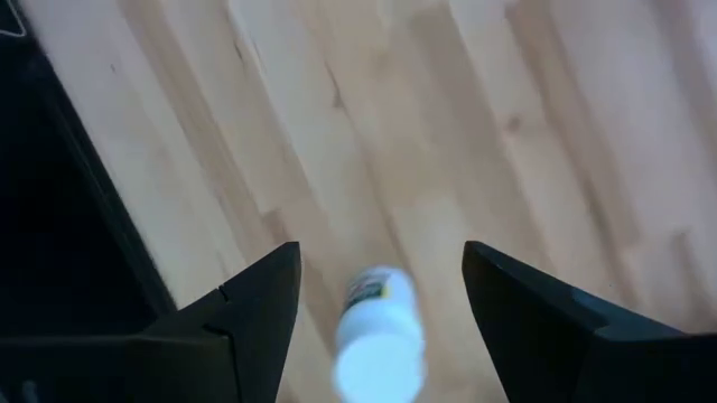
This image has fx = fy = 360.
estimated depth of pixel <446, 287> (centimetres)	26
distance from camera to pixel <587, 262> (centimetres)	25
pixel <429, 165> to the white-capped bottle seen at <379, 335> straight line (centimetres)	12
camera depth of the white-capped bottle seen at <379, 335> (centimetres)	18
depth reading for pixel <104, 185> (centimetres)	28
